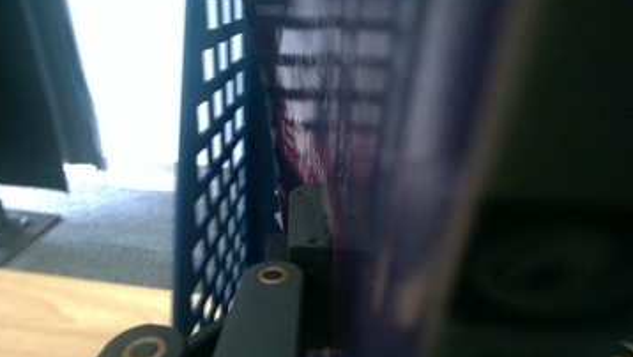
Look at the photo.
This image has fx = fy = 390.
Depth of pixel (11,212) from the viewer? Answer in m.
1.413
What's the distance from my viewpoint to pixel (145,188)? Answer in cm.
167.4
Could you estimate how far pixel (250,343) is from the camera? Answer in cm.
5.9
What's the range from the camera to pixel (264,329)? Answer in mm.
63
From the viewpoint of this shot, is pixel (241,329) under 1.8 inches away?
no
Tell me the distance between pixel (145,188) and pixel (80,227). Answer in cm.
33.6
